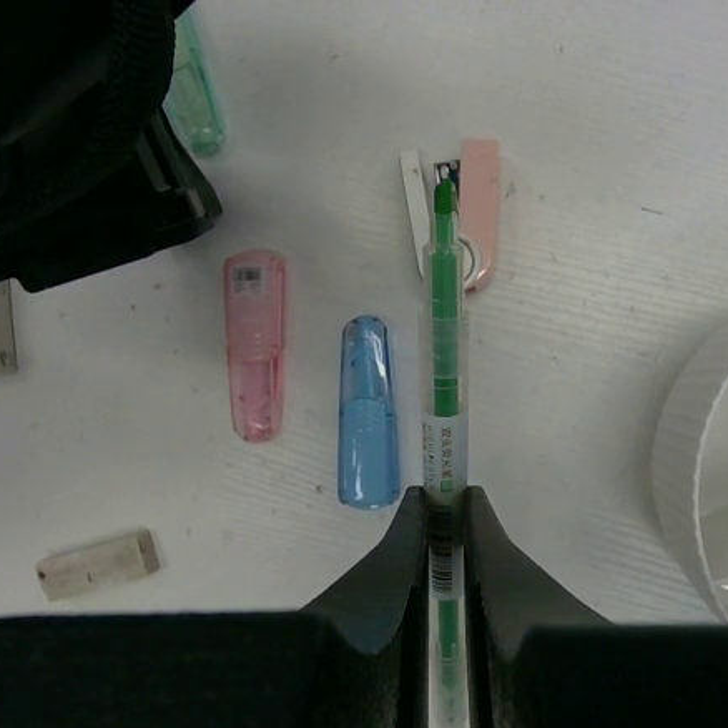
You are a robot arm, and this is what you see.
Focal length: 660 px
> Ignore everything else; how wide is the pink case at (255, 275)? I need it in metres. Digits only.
0.025
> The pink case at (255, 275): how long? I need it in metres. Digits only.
0.085
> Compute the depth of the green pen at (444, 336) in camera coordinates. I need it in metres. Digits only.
0.128
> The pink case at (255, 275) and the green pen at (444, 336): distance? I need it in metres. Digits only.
0.188
